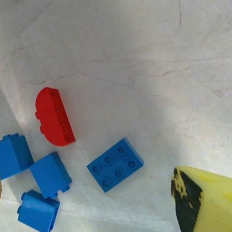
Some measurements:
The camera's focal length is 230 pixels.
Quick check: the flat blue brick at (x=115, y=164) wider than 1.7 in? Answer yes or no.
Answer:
no
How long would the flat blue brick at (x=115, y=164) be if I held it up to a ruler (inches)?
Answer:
1.9
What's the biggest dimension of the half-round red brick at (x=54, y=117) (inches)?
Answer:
2.4
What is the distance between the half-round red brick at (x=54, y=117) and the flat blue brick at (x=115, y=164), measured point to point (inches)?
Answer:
3.0
